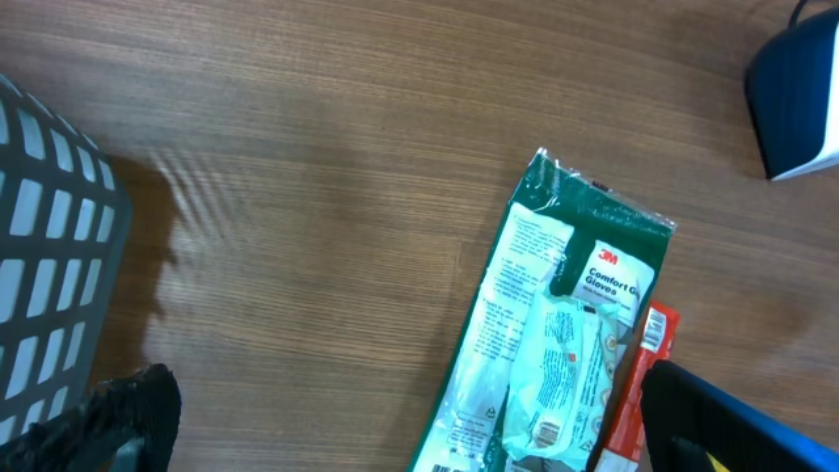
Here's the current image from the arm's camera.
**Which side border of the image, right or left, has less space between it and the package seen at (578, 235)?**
Right

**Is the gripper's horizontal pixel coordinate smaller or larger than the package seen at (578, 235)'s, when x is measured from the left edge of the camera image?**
Smaller

